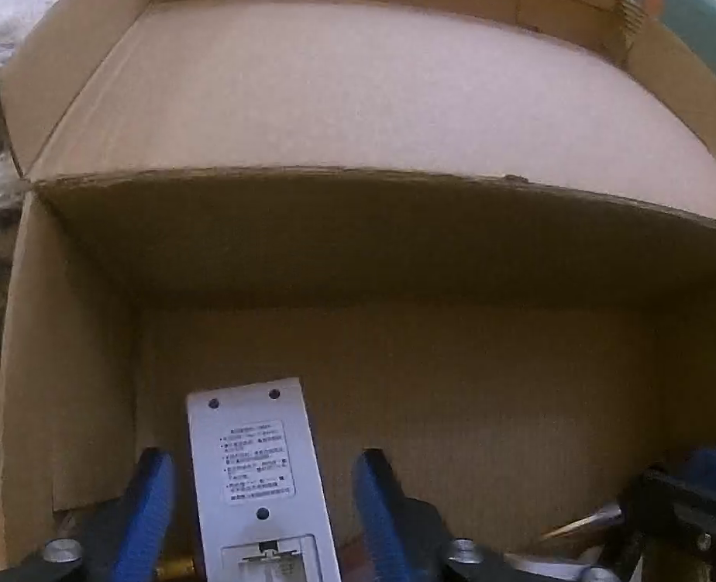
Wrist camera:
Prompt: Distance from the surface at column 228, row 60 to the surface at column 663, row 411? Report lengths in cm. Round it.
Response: As the crow flies, the surface at column 663, row 411 to the surface at column 228, row 60 is 27 centimeters.

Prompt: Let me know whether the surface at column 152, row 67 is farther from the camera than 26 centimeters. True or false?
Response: False.

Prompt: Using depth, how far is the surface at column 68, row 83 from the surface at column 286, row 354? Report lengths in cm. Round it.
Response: A string stretched from the surface at column 68, row 83 to the surface at column 286, row 354 would measure 13 centimeters.

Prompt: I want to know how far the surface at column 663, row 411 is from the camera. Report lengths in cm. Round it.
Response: In this image, the depth of the surface at column 663, row 411 is roughly 22 centimeters.

